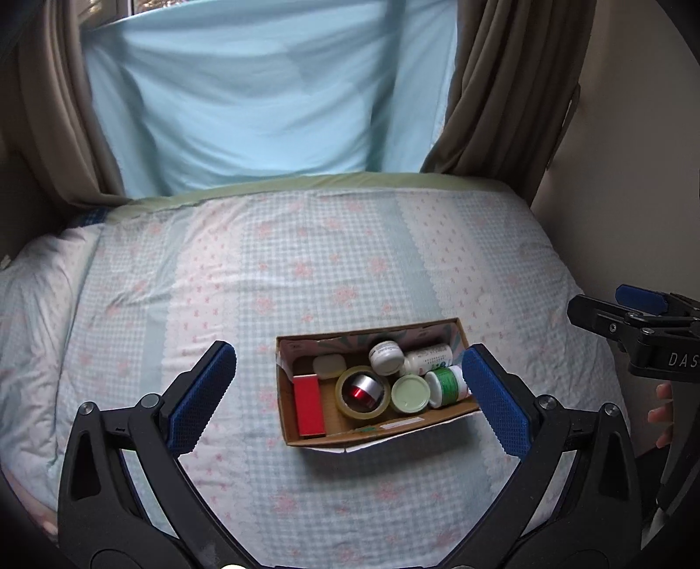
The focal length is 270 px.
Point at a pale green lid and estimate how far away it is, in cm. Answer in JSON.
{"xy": [411, 393], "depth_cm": 42.2}
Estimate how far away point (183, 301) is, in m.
0.53
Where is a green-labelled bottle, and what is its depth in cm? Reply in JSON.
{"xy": [448, 385], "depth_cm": 40.4}
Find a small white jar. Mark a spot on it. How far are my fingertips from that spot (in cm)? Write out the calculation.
Where the fingertips would meet: pixel (349, 338), depth: about 13.1 cm
Small white jar: pixel (386, 357), depth: about 41.5 cm
Ahead = object depth - fingertip depth = 41.5 - 13.1 = 28.4 cm
Right of the fingertips: about 5.9 cm
Down from the fingertips: about 10.9 cm
Total distance = sqrt(ahead^2 + right^2 + down^2) = sqrt(28.4^2 + 5.9^2 + 10.9^2) = 31.0 cm
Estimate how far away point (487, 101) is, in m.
0.62
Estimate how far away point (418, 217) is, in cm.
72.0
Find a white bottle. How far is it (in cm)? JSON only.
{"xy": [426, 357], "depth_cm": 45.2}
